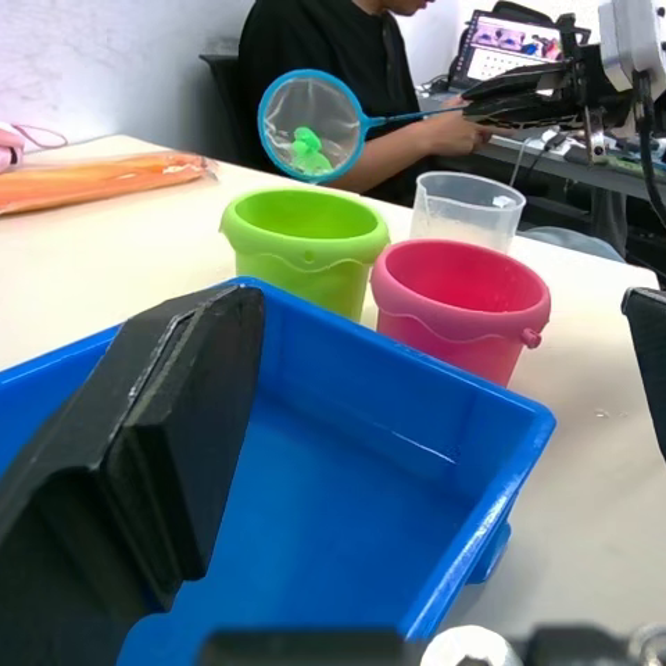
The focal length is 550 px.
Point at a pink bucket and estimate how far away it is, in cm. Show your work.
Position in the image: (458, 326)
Edges: (374, 266), (538, 334)
Span in pixels = sqrt((538 - 374)**2 + (334 - 266)**2) = 178 px
True span ~ 10.4 cm
Depth = focal length * true span / span in pixels = 550 * 10.4 / 178 = 32.1 cm
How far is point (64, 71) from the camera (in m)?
0.689
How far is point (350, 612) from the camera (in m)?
0.217
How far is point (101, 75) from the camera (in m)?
0.741
